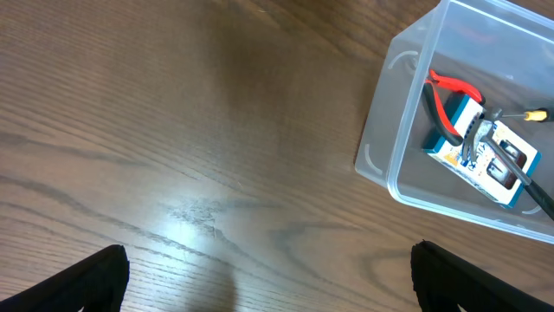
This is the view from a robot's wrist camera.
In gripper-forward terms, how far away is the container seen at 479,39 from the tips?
24.2 centimetres.
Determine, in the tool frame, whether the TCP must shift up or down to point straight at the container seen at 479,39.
Move the gripper up.
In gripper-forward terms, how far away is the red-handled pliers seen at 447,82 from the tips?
26.0 centimetres.
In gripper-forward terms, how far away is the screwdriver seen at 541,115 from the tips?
25.7 centimetres.
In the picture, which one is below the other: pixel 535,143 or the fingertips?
The fingertips appear below pixel 535,143 in the picture.
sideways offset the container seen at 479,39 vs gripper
Estimate: 20.8 centimetres right.
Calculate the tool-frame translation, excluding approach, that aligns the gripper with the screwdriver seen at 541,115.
Shift 32.0 centimetres right and 3.3 centimetres down.
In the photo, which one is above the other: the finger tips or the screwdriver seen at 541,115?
In the photo, the screwdriver seen at 541,115 is above the finger tips.
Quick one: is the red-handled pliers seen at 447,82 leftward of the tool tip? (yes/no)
No
